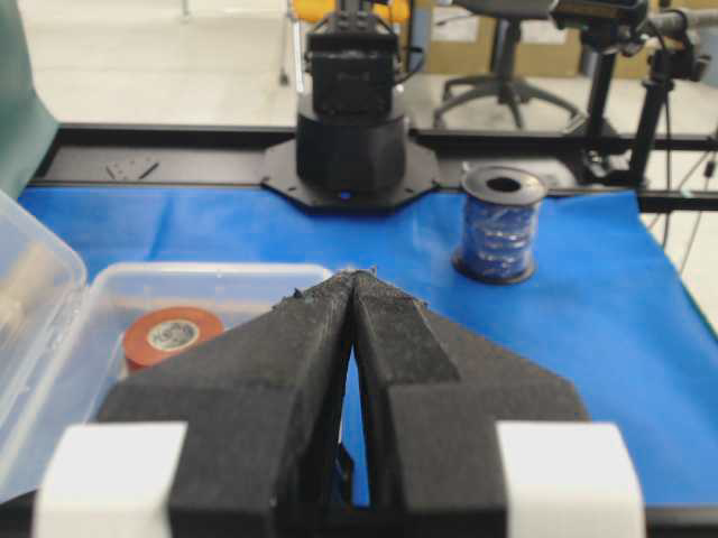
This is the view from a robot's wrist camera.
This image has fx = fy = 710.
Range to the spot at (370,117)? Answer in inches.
28.6 in
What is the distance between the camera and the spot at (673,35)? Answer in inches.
29.8 in
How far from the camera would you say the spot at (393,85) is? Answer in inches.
28.1 in
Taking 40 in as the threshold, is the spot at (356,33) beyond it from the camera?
No
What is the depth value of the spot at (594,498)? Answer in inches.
2.2 in
